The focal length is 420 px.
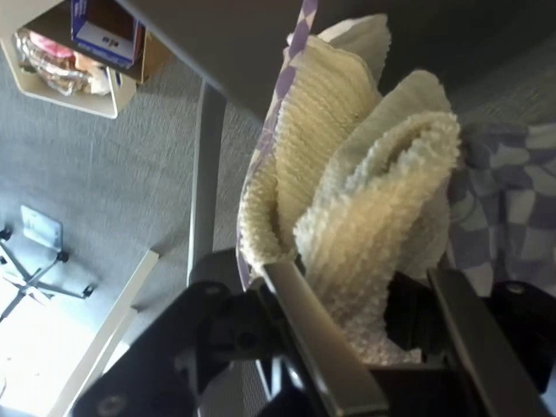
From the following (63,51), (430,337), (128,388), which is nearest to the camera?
(128,388)

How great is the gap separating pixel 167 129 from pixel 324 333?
1.691 meters

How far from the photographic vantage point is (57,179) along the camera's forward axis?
2185 mm

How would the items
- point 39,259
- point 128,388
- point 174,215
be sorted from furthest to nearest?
point 39,259 → point 174,215 → point 128,388

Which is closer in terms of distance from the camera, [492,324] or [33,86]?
[492,324]

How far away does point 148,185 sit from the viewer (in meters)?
1.993

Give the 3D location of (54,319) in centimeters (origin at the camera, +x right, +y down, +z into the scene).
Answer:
(-202.5, 100.7, 374.3)

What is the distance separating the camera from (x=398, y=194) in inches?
5.24

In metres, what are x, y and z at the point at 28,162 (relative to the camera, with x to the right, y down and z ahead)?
(-1.301, -0.240, 2.145)

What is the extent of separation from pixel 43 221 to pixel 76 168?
0.739 meters

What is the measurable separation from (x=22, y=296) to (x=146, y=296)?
94.2cm

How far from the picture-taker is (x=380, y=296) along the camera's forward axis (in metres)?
0.142

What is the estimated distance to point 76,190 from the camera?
221.1 centimetres

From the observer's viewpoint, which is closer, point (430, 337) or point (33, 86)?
point (430, 337)

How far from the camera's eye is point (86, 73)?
1432mm

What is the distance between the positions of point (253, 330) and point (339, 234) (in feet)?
0.143

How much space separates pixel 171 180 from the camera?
6.279ft

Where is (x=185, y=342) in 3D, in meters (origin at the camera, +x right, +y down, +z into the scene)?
(-0.021, 0.031, 0.096)

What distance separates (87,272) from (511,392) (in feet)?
10.419

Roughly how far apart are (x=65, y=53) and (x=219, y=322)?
1.542m

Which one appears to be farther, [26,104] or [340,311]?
[26,104]

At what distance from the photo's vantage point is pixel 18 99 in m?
1.817

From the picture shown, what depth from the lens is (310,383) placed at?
81 millimetres
